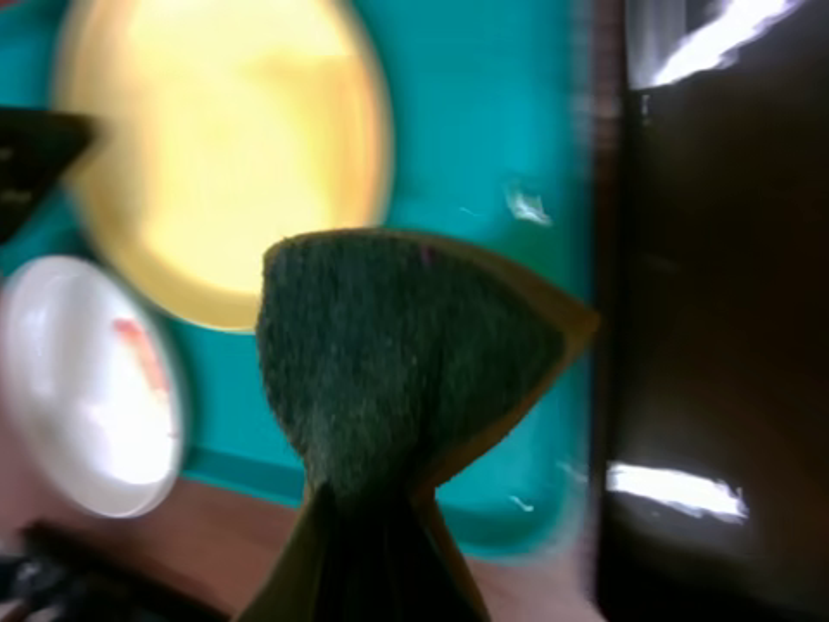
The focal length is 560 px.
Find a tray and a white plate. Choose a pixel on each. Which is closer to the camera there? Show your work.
Tray: at (475, 54), depth ~ 22.1 cm
White plate: at (92, 398), depth ~ 40.7 cm
Compare the depths: 22.1 < 40.7
Closer to the camera: tray
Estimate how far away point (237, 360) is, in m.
0.331
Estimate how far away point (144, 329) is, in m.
0.349
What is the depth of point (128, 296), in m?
0.349
